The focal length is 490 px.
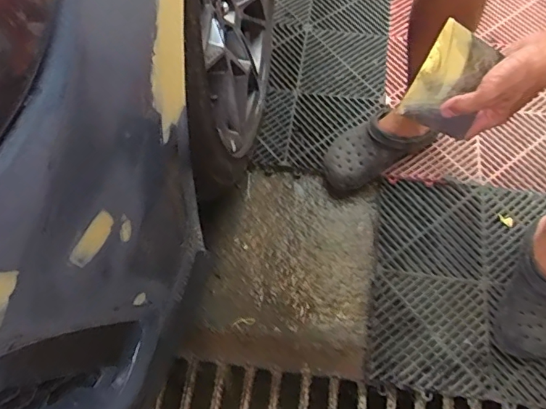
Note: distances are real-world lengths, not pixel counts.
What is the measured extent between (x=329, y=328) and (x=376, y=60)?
0.65 metres

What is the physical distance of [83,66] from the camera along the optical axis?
13.31 inches

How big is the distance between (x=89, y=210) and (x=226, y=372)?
602 millimetres

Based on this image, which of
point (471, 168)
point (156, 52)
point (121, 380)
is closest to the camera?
point (156, 52)

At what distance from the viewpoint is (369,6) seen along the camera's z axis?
125.4 centimetres

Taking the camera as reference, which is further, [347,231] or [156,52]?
[347,231]

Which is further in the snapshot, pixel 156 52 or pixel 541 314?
pixel 541 314

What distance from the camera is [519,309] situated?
0.88 m

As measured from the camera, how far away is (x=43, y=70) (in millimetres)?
322

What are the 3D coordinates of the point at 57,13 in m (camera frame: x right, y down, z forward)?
(-0.137, -0.122, 0.315)

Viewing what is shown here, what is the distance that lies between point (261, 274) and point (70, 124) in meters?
0.64

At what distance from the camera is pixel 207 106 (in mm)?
646

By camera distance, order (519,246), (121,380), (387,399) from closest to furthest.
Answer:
(121,380), (387,399), (519,246)

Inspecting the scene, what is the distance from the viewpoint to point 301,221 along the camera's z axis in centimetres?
98.1

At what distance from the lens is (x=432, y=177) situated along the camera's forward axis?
3.304 feet

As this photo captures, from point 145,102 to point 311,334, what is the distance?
60.6cm

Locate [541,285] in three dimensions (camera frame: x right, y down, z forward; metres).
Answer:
(0.494, 0.149, 0.886)

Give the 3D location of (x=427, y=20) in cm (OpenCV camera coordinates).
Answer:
(22.8, -27.3, 71.3)

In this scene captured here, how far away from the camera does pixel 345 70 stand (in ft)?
3.78

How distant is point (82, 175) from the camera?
35.9 centimetres

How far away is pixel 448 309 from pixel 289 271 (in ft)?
0.98

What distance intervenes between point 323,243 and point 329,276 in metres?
0.07

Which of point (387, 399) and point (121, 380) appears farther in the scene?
point (387, 399)
